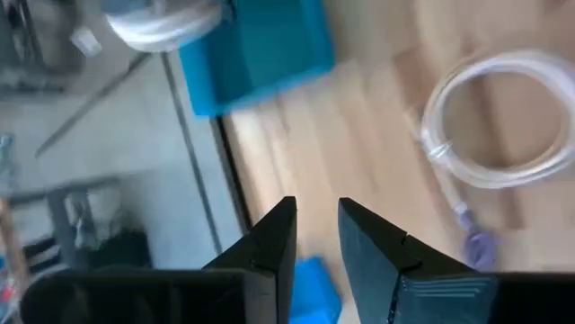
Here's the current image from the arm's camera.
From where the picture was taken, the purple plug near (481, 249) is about 0.328m away.
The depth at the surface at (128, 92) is 2.413m.
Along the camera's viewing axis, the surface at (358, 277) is 0.086m out.
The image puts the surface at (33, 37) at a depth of 2.773m.
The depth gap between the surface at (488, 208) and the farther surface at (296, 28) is 0.102m.
